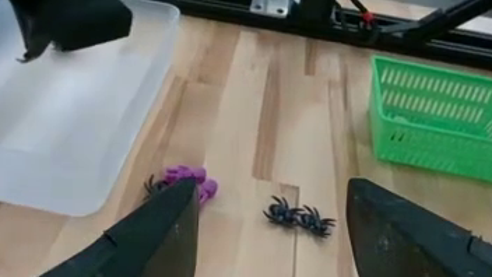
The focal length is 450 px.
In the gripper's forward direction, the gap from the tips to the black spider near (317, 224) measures 21 cm.
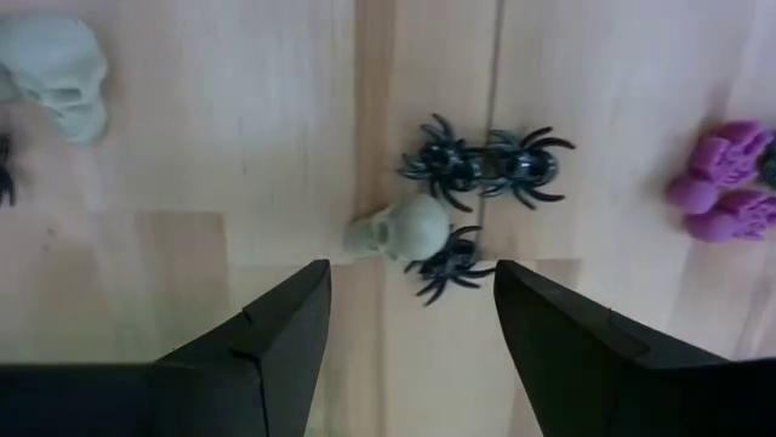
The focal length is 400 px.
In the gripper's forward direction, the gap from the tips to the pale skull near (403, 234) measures 2 cm.
